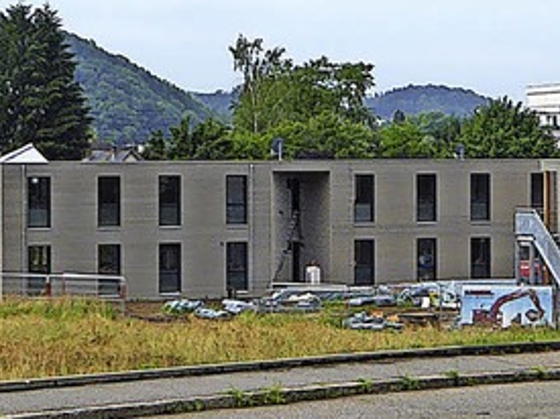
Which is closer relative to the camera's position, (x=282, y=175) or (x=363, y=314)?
(x=363, y=314)

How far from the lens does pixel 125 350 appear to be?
19961 millimetres

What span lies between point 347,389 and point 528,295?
21.3 metres

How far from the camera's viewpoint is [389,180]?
2000 inches

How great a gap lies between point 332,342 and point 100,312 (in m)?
13.0

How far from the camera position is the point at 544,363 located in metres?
18.4

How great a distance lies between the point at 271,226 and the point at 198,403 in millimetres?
35234

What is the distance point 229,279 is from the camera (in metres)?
50.1

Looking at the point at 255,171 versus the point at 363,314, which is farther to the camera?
the point at 255,171

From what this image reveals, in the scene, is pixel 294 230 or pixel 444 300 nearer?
pixel 444 300

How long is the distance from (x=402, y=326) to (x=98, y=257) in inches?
628

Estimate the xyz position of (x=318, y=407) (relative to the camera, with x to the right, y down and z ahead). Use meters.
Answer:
(0.35, 1.82, 15.55)

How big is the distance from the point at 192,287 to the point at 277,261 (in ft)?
11.0

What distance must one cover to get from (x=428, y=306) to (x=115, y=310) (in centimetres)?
930

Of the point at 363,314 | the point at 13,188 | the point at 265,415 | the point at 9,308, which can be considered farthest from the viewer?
the point at 13,188

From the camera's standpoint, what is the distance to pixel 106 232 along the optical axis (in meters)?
48.3

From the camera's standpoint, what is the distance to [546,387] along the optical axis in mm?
16913

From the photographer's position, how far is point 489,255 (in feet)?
171

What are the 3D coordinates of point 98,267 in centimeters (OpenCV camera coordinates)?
(-511, 164, 4822)

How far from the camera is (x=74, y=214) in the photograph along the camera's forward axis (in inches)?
1891

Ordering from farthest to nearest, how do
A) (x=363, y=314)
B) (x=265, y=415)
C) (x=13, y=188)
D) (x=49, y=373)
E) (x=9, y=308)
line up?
(x=13, y=188)
(x=363, y=314)
(x=9, y=308)
(x=49, y=373)
(x=265, y=415)

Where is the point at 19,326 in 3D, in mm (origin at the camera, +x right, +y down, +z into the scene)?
(-3807, 1712, 25040)

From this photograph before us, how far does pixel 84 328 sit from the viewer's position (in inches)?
947
